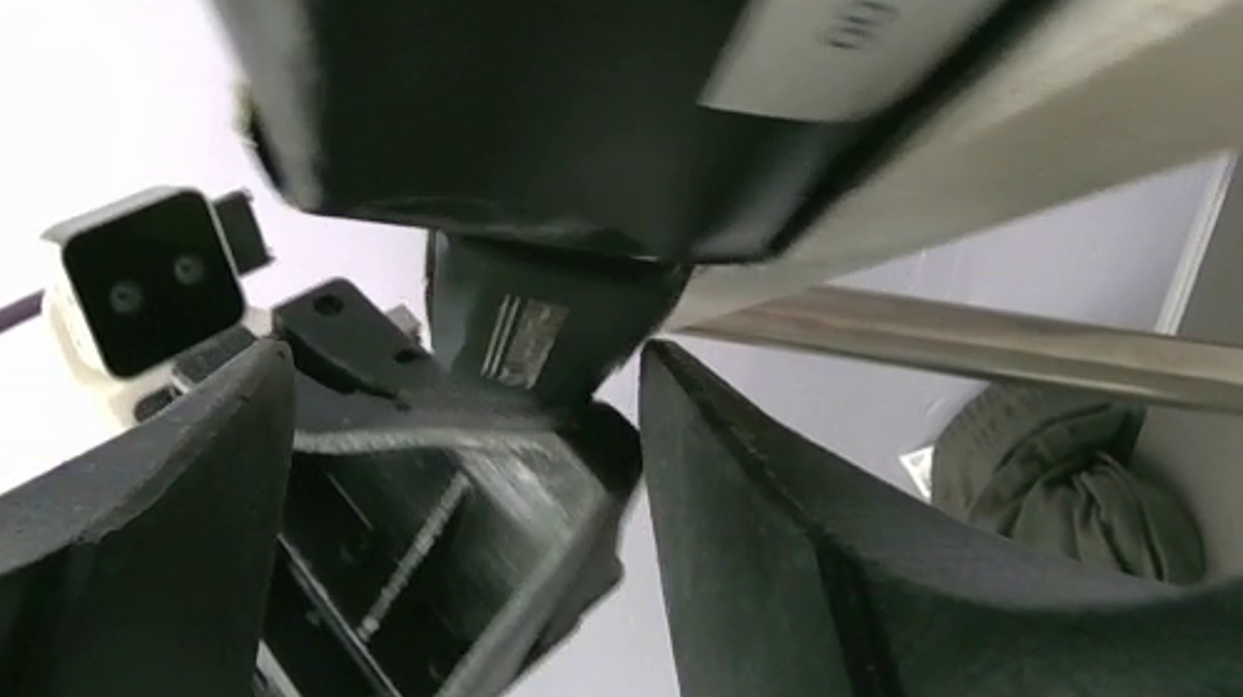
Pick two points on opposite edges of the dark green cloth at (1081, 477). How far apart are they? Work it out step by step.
Actual size ~ 13.9 cm
Edge pixels: (939, 439), (1182, 504)
Apparent size = sqrt((1182 - 939)**2 + (504 - 439)**2) = 252 px
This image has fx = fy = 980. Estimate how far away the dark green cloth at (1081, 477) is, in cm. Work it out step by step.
Depth = focal length * actual size / apparent size = 980 * 13.9 / 252 = 54.1 cm
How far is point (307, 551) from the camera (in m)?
0.21
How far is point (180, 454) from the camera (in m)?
0.10
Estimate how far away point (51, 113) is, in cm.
61.1
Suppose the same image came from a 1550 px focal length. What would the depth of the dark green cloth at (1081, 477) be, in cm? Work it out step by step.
Depth = focal length * actual size / apparent size = 1550 * 13.9 / 252 = 85.5 cm
